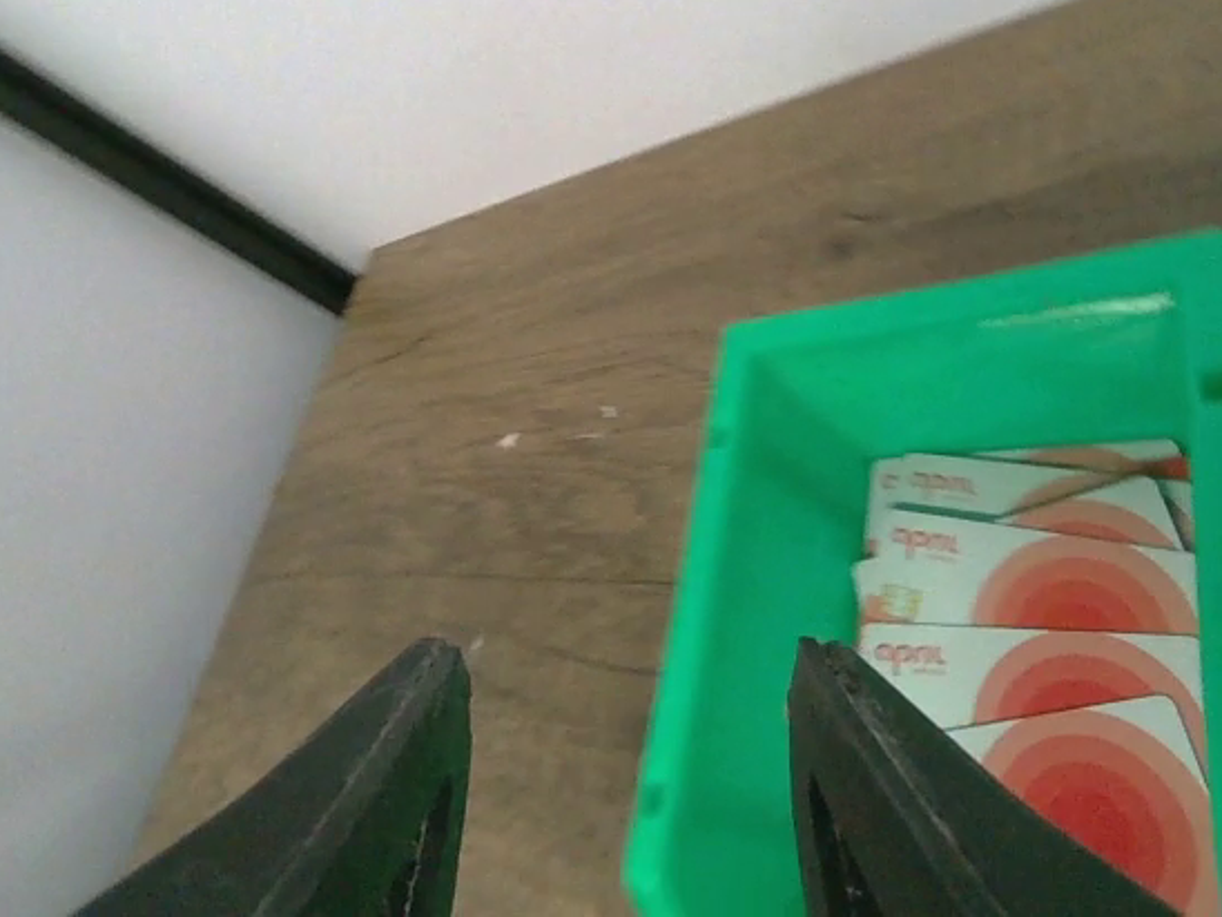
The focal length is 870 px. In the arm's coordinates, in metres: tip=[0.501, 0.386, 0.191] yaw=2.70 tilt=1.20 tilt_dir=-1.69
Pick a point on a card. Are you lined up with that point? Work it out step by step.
Card: pixel (944, 570)
Where the gripper would land if lowered vertically: (1094, 878)
Offset right in the picture ≈ -0.013 m
Offset up in the picture ≈ 0.078 m
Picture right, in the arm's axes = (cos(yaw), sin(yaw)) = (cos(2.70), sin(2.70)) = (-0.904, 0.427)
Picture up, in the arm's axes = (-sin(yaw), cos(yaw)) = (-0.427, -0.904)
Move = offset right × picture right + offset up × picture up = -0.013 × (-0.904, 0.427) + 0.078 × (-0.427, -0.904) = (-0.022, -0.076) m
New position = tip + move = (0.501, 0.386) + (-0.022, -0.076) = (0.479, 0.310) m
Distance to move = √((-0.022)² + (-0.076)²) = 0.079 m
Lined up (within 0.02 m)? 0.079 ≥ 0.02, so no
